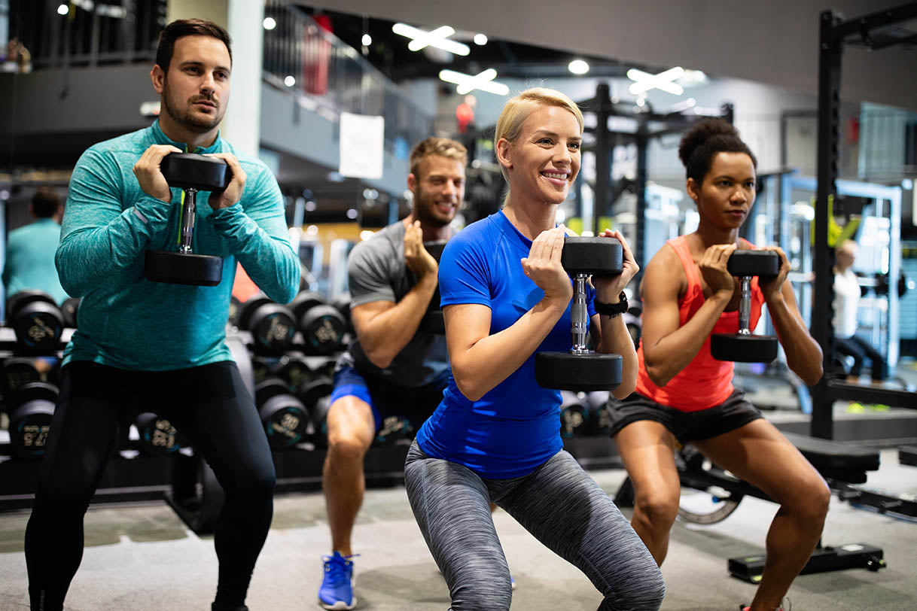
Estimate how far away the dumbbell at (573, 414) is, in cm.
412.5
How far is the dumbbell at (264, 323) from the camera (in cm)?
386.5
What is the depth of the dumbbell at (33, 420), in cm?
324.4
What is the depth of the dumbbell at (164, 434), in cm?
329.5
